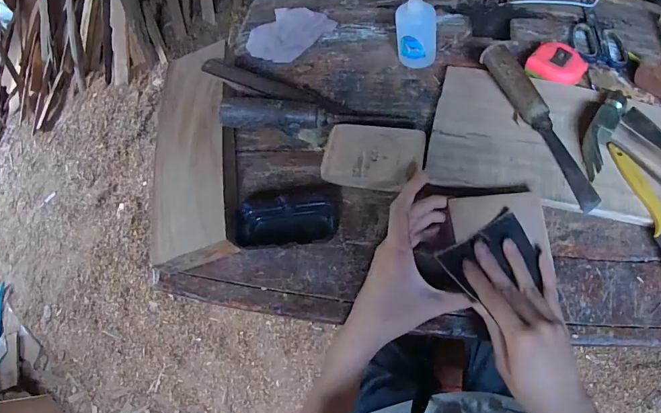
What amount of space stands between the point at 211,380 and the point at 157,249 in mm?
1031

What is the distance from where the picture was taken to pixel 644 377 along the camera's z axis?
957 mm

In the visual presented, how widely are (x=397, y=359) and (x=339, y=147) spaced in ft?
1.277

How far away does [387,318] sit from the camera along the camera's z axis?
346 millimetres

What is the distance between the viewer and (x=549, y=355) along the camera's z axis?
0.274m

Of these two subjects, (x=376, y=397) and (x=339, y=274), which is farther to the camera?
(x=376, y=397)

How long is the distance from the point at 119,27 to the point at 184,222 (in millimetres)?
1902

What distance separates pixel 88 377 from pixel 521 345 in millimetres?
1671

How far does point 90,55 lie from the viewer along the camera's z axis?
75.87 inches

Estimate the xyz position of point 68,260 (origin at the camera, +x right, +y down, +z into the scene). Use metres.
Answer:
(-1.192, 0.215, 1.565)

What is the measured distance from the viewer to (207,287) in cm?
43.6

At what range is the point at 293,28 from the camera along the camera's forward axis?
535 mm

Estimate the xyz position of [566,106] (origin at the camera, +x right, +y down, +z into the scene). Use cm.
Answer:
(26.9, -12.2, 41.4)

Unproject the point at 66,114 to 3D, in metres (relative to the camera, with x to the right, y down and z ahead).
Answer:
(-1.535, -0.532, 1.966)

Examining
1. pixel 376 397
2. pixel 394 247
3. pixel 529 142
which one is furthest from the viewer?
pixel 376 397

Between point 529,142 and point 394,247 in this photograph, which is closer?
point 394,247

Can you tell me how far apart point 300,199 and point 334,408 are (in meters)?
0.222

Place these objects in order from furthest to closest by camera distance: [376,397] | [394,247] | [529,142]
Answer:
[376,397] > [529,142] > [394,247]

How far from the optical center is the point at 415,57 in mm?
473

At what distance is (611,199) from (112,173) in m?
1.846

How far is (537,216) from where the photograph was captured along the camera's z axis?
0.355 m

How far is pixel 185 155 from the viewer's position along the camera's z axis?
1.535 feet
